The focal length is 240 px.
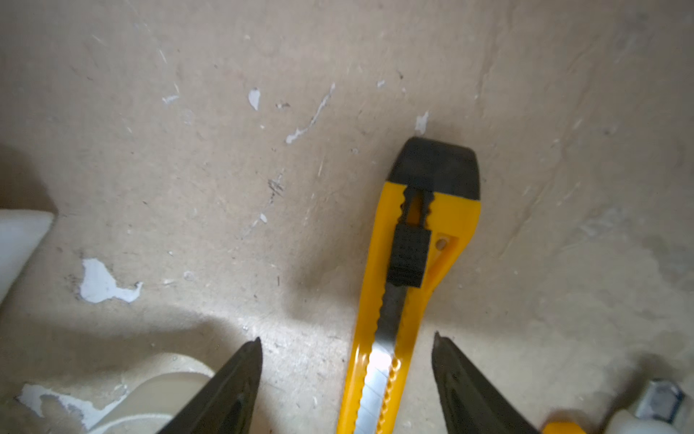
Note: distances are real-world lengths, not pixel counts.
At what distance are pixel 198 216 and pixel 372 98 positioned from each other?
0.299 ft

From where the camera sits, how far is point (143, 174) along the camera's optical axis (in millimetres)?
109

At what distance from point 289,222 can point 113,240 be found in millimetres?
84

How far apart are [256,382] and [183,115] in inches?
4.20

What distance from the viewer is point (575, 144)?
3.99 inches

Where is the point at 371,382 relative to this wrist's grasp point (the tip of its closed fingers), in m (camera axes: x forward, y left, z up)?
(0.009, -0.011, -0.016)

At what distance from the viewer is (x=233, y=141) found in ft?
0.348

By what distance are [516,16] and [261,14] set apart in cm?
10.3

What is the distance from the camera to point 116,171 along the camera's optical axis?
0.359ft

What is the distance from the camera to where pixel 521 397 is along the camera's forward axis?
4.54 inches

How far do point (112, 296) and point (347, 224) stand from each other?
4.66 inches

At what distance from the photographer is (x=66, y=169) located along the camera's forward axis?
4.34 inches

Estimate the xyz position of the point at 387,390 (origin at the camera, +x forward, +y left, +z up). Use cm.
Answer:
(10.4, -1.8, -7.0)

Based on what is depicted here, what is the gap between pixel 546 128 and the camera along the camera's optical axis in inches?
3.98

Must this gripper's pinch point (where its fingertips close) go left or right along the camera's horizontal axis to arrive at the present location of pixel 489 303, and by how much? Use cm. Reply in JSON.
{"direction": "right", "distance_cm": 6.5}

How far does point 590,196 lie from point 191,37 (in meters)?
0.180

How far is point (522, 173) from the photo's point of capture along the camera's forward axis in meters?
0.104

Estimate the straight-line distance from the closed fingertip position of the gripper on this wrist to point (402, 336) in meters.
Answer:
0.024

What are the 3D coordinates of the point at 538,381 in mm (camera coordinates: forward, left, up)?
(114, -91, -72)

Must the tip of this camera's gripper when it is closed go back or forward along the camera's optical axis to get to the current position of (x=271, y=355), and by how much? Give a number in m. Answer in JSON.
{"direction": "forward", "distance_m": 0.022}

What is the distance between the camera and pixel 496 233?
107mm

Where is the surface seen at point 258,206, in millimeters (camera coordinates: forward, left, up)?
(109, 39, 4)
